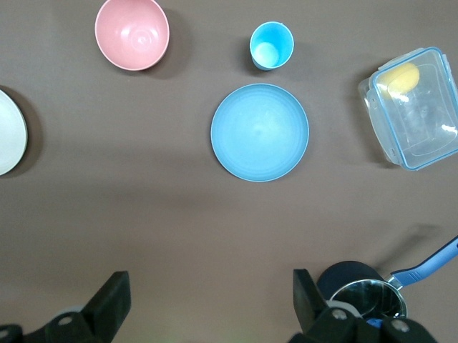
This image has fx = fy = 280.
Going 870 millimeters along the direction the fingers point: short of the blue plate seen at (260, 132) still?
no
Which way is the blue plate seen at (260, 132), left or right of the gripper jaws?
right
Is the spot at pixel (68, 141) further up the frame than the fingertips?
yes
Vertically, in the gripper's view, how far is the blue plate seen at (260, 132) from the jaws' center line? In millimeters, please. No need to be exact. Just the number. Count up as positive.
+95
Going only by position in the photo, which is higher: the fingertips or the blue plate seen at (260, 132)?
the blue plate seen at (260, 132)
